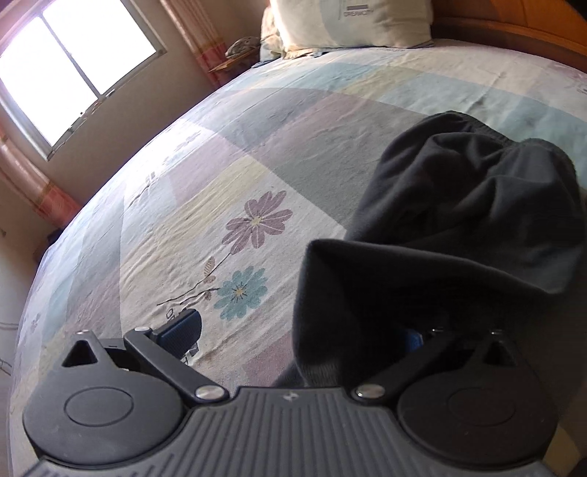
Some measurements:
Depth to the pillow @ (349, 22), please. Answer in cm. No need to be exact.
61 centimetres
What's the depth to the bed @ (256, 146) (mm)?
512 millimetres
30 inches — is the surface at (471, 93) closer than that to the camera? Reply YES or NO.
YES
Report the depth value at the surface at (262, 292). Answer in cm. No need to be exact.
30 centimetres
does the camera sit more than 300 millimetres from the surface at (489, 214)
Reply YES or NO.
NO
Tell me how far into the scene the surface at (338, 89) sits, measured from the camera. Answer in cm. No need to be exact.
54 centimetres
